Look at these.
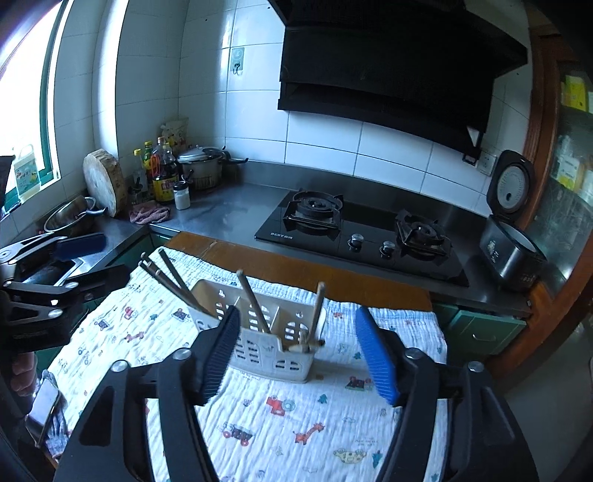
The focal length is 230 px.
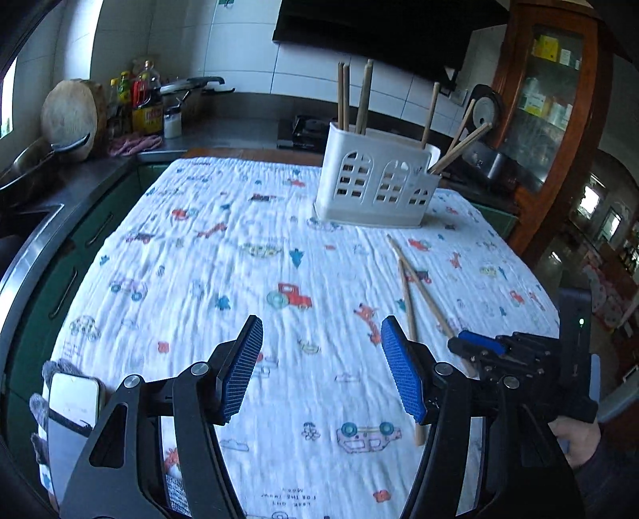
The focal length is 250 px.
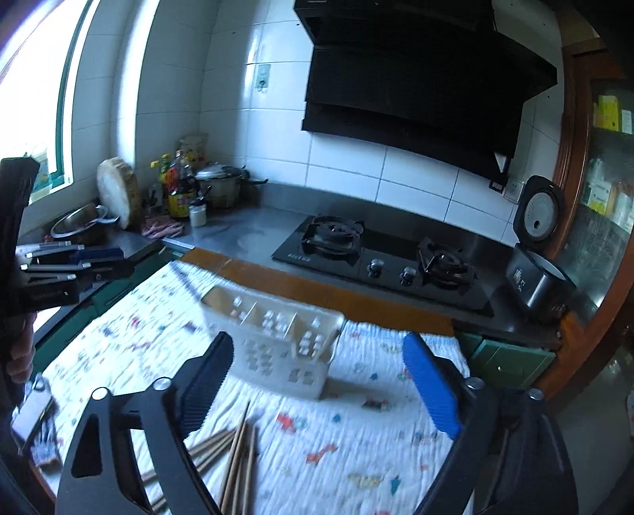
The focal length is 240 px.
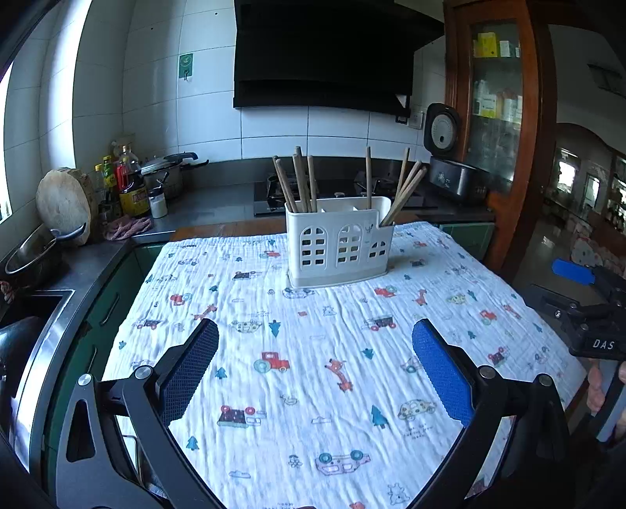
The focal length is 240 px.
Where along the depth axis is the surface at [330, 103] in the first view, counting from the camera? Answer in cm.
77.0
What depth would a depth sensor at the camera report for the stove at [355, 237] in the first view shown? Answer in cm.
71.0
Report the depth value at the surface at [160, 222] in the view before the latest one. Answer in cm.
78.4
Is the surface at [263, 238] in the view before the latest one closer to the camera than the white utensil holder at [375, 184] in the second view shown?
No.
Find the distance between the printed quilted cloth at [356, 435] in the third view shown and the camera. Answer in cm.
30.0
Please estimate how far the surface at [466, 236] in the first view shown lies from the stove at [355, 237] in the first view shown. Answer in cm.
66.8
